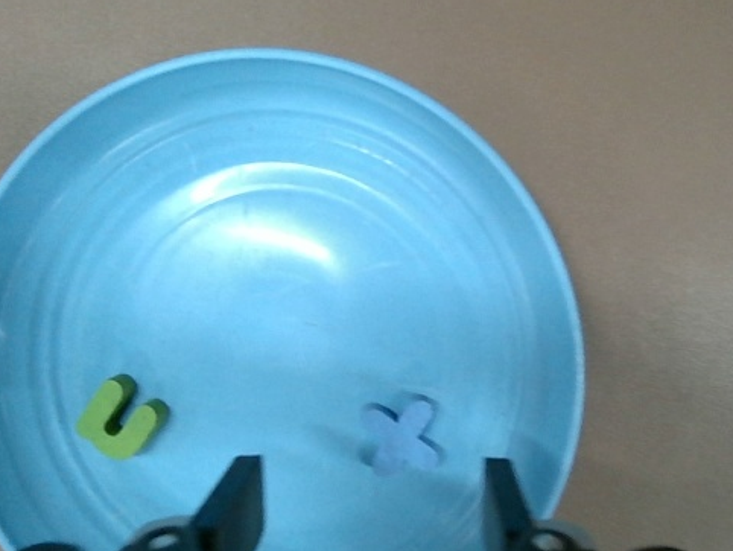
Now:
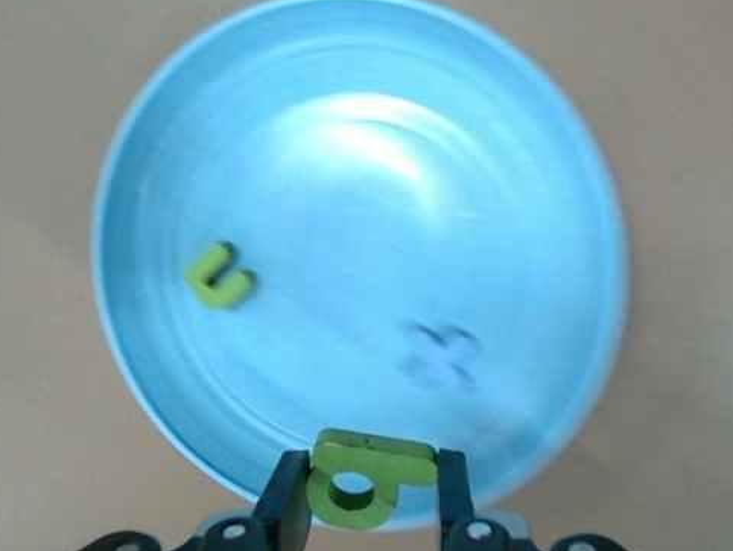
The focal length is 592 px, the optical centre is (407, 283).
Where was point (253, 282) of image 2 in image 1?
[162, 412]
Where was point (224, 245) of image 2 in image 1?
[117, 380]
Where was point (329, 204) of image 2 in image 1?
[227, 298]
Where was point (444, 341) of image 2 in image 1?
[400, 413]
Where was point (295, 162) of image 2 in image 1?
[177, 262]
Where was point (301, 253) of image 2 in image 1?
[211, 362]
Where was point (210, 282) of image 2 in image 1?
[111, 428]
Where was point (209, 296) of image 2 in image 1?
[114, 444]
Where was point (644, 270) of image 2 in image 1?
[586, 270]
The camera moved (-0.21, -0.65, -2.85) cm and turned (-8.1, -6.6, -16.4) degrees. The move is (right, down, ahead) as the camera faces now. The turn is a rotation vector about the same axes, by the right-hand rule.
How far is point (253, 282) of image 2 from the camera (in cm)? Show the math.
Same point in image 1: (162, 412)
Lens distortion: small
Corrected for the turn = (162, 412) rotated by (8.1, 6.6, 16.4) degrees = (227, 263)
Shift in x = 227 - 253 = -26 px
Pixels from centre = 227 - 407 = -180 px
Depth = (focal length × move right - pixels from centre × move ahead) / shift = (592 × (-0.21) - (-180) × (-2.85)) / (-26) = (-124.32 - 513) / (-26) = -637.32 / (-26) = 24.5 cm
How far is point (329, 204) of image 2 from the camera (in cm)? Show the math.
Same point in image 1: (227, 298)
Lens distortion: small
Corrected for the turn = (227, 298) rotated by (8.1, 6.6, 16.4) degrees = (312, 175)
Shift in y = 175 - 204 = -29 px
Pixels from centre = 175 - 283 = -108 px
Depth = (focal length × move down - pixels from centre × move ahead) / shift = (592 × (-0.65) - (-108) × (-2.85)) / (-29) = (-384.8 - 307.8) / (-29) = -692.6 / (-29) = 23.9 cm
